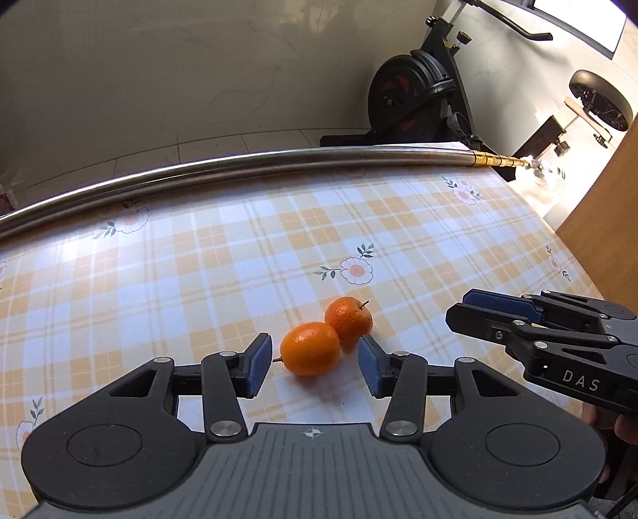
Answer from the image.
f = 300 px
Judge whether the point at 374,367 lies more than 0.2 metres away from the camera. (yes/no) no
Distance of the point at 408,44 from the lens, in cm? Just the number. 113.7
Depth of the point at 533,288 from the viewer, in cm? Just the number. 29.7
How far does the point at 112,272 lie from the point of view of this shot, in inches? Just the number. 8.6
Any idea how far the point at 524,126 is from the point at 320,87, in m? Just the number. 0.925
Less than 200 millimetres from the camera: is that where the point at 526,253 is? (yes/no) no
